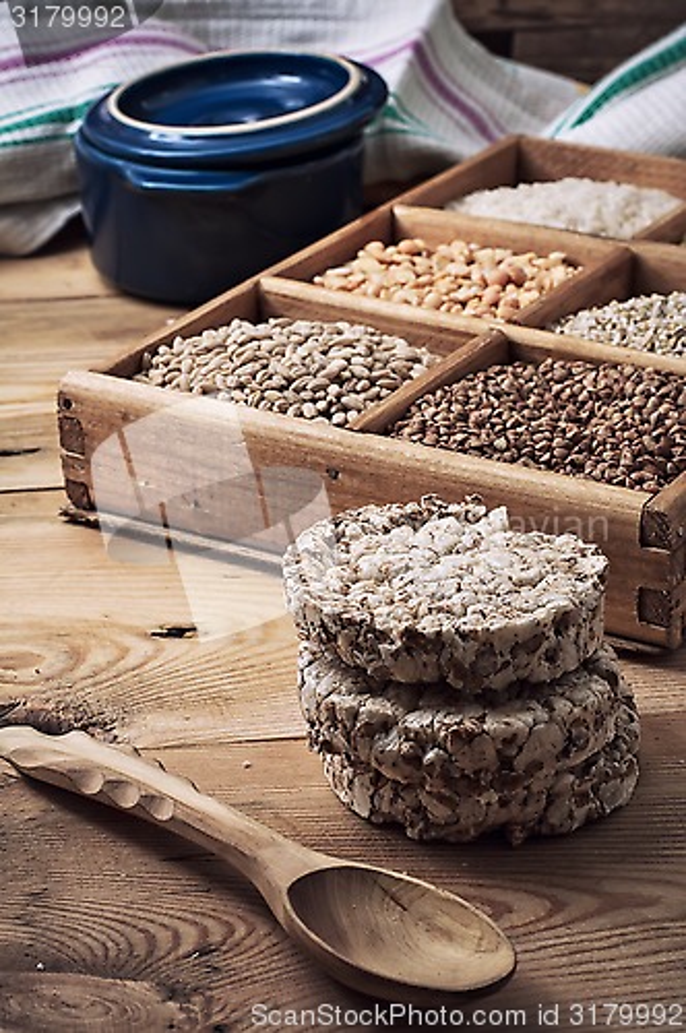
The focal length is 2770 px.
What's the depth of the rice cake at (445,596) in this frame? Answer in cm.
Depth: 80.1 cm.
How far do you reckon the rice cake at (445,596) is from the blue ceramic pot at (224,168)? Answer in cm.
About 39.4 cm apart.
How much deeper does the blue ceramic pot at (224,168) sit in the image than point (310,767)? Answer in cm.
The blue ceramic pot at (224,168) is 29.7 cm farther back.
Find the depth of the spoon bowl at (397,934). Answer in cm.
The camera is 76.3 cm from the spoon bowl at (397,934).
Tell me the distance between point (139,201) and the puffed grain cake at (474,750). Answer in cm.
Around 43.6 cm.
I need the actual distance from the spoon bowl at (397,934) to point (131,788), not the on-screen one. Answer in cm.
Roughly 10.0 cm.
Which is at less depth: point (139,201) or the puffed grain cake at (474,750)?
Pretty sure it's the puffed grain cake at (474,750).
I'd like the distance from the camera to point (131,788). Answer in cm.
Point (131,788) sits about 81.4 cm away.
